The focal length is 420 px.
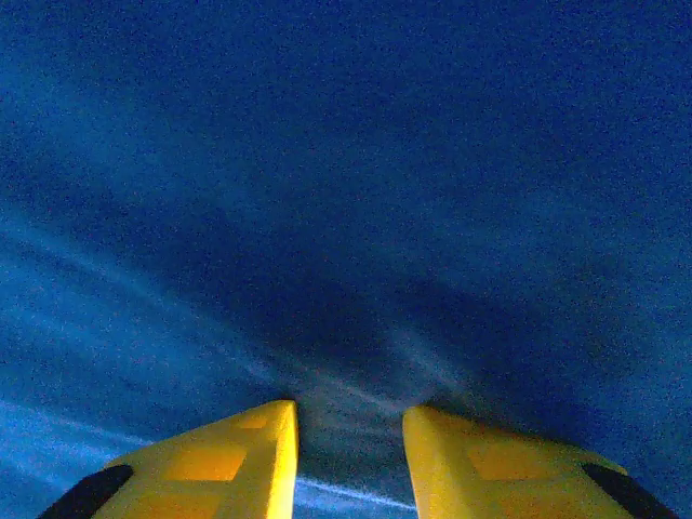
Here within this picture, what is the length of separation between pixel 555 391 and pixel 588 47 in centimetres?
5.7

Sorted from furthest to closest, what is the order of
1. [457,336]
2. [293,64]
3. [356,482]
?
[356,482] > [457,336] > [293,64]

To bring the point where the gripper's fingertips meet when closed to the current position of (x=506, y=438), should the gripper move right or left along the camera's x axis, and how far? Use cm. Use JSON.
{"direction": "right", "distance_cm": 2.5}

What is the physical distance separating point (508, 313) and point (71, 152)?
7.4 cm

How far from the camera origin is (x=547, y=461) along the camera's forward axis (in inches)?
2.53

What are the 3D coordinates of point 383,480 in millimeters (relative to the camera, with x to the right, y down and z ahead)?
(9, 52, 100)

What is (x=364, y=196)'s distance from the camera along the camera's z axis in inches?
2.40

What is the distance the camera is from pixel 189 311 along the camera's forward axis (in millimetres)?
83

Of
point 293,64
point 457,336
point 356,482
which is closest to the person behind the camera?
point 293,64

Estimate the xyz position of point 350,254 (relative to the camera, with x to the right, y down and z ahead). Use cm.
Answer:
(0.1, -0.1, 6.7)

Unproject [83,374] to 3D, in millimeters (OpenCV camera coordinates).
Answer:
(-65, 27, 103)

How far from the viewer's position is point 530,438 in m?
0.071

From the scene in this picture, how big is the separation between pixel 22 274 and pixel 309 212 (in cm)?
6.5

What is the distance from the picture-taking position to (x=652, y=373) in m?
0.069

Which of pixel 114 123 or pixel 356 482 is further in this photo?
pixel 356 482

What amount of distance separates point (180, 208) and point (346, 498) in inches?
3.31

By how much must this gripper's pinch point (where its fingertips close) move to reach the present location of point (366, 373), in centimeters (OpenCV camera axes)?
(0.2, -1.3, -1.0)

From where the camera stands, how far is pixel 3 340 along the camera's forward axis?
101 mm

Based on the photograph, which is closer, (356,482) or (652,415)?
(652,415)

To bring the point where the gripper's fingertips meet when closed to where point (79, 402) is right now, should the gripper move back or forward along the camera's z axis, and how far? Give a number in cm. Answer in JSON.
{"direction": "forward", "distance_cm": 1.8}

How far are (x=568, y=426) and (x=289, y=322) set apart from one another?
5.7 centimetres

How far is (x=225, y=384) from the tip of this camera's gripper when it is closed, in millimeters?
30

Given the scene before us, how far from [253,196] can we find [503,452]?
0.191 ft

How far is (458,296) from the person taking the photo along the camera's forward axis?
6.8cm

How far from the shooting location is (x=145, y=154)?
0.209 ft

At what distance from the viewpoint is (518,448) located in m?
0.069
